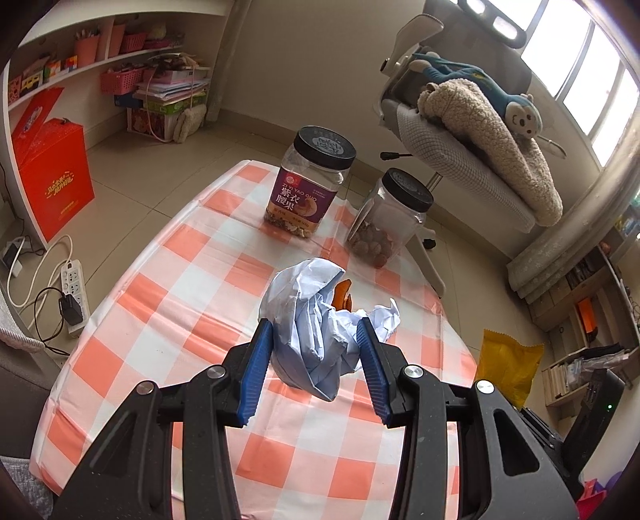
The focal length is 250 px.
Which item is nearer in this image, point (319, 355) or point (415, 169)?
point (319, 355)

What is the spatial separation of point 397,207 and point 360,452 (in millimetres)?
350

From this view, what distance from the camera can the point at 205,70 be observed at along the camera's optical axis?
79.0 cm

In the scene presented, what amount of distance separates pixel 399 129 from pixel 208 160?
31.37 inches

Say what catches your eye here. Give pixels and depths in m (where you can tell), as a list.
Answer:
- peel [343, 298]: 0.352 m
- power strip [74, 291]
- checked tablecloth [180, 288]: 0.291 m

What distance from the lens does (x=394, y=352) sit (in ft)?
0.30

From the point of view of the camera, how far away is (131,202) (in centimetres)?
64.4

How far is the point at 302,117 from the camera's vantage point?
1.07 meters

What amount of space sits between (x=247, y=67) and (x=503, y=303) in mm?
1837

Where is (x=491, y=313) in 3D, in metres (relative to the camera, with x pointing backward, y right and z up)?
(-0.978, 0.874, -0.238)

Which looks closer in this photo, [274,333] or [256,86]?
[274,333]

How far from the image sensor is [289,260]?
0.39m

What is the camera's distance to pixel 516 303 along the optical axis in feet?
3.78

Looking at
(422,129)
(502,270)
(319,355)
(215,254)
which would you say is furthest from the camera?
(502,270)

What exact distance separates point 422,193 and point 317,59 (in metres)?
0.95

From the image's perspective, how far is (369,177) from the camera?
122.6cm

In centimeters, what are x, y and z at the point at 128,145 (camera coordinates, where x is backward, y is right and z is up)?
(-79.8, -87.0, 55.8)

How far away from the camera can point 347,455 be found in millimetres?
233
